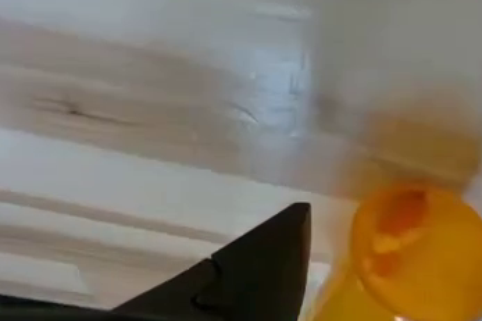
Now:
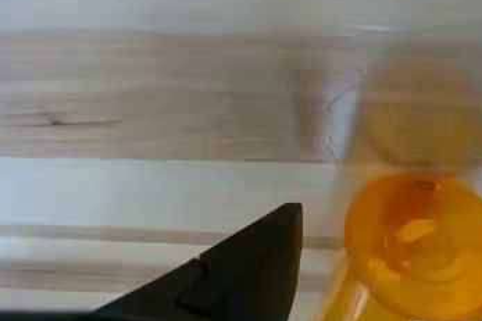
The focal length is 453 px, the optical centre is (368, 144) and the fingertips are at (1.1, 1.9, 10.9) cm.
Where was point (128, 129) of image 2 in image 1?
[141, 131]
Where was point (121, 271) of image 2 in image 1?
[96, 247]
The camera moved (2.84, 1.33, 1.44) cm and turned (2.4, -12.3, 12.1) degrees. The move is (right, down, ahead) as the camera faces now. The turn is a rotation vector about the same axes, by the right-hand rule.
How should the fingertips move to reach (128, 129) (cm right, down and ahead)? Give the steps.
Same point in image 1: (141, 131)
Lens distortion: small
With the camera's turn undone = (141, 131) rotated by (-2.4, 12.3, -12.1) degrees = (256, 185)
Disparity in x = 256 - 128 = 128 px
Pixels from centre = 256 - 368 = -112 px
Depth = (focal length · move right - pixels from centre · move ahead) / disparity = (453 · 2.84 - (-112) · 1.44) / 128 = (1286.52 - (-161.28)) / 128 = 1447.8 / 128 = 11.3 cm
Right of the camera = (x - centre x) · depth / focal length = (128 - 368) · 11.3 / 453 = -6.0 cm
Down from the camera = (y - centre y) · depth / focal length = (129 - 144) · 11.3 / 453 = -0.4 cm
Offset = (right, down, depth) - fingertips = (-6.0, -0.4, 11.3) - (1.1, 1.9, 10.9) = (-7.1, -2.3, 0.4) cm
Between the fingers? no
